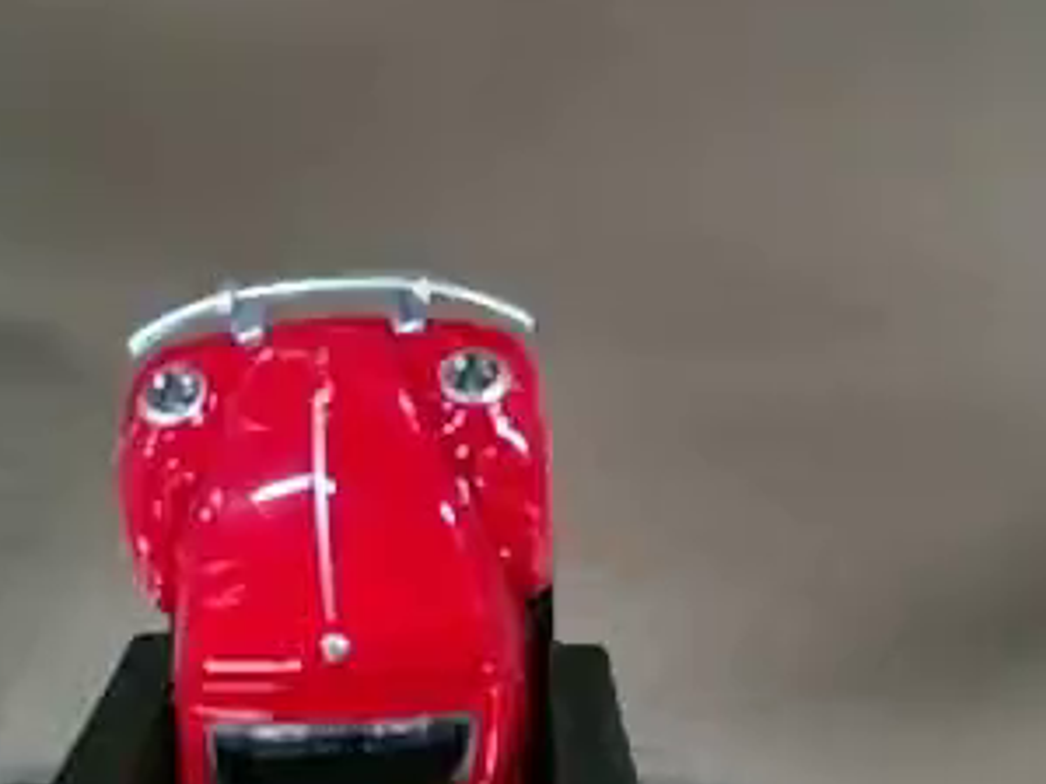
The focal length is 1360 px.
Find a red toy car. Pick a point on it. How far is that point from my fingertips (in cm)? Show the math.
Where the fingertips would meet: pixel (374, 708), depth ≈ 15.6 cm
Red toy car: pixel (337, 467), depth ≈ 13.7 cm
Ahead = object depth - fingertip depth = 13.7 - 15.6 = -1.9 cm
Right of the fingertips ≈ -0.3 cm
Down from the fingertips ≈ -3.1 cm
Distance = √(ahead² + right² + down²) = √((-1.9)² + (-0.3)² + (-3.1)²) = 3.6 cm
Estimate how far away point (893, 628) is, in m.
0.539
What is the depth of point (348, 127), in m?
0.477
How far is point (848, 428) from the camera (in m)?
0.511
